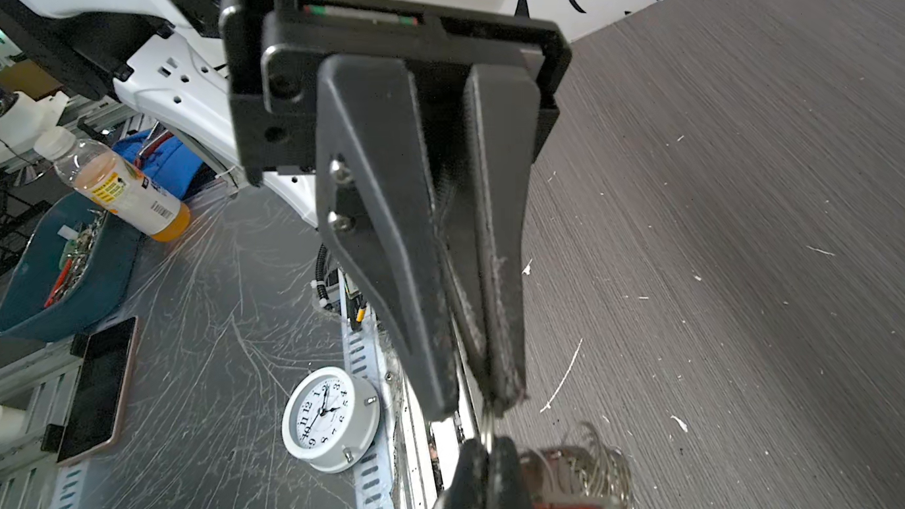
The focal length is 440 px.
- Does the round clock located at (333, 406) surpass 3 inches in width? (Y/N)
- Y.
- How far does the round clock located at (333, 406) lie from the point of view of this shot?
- The round clock located at (333, 406) has a depth from the camera of 17.1 inches.
